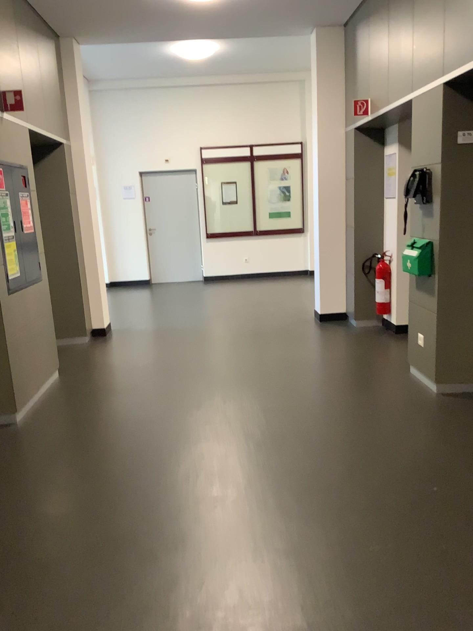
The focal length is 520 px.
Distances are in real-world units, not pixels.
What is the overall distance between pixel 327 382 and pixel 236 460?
4.71 ft

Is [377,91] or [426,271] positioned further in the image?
[377,91]

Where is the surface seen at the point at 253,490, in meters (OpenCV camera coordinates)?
(0.08, 0.89, 2.63)

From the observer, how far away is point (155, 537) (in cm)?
230

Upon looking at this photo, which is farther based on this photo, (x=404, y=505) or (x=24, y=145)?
(x=24, y=145)

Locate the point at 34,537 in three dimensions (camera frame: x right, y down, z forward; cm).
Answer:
(-91, 100, 235)

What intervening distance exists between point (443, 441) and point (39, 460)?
2.35 meters

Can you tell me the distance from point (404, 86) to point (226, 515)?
126 inches

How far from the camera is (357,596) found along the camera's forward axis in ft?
6.27

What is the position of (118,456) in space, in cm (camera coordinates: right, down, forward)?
(-69, 83, 305)

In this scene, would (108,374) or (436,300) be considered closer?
(436,300)

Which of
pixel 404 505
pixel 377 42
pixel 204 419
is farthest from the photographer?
pixel 377 42

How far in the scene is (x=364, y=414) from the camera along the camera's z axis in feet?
11.4

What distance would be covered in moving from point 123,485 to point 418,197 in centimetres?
271

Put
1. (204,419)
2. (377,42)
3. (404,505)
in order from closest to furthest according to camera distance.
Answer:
(404,505), (204,419), (377,42)

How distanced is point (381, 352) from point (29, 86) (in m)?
3.81

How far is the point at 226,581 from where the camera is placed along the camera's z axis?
202 centimetres

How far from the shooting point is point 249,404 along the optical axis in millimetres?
3748

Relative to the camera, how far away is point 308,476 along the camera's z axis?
274 centimetres

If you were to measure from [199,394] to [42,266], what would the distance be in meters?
1.63

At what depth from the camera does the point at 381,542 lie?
7.23ft

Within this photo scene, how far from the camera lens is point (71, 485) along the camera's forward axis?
276 cm

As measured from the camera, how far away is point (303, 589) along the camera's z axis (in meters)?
1.96
